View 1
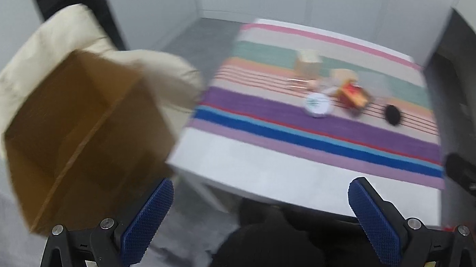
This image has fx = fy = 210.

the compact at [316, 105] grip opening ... 6 cm.
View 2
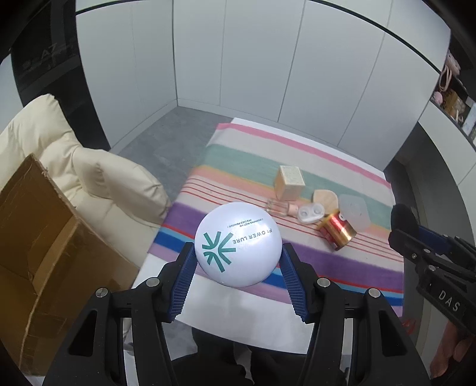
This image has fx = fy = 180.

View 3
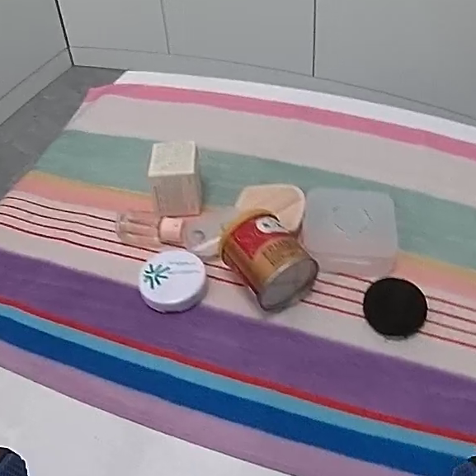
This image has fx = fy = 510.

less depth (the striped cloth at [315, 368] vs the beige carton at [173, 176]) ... The striped cloth.
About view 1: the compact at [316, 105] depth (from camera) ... 41 cm.
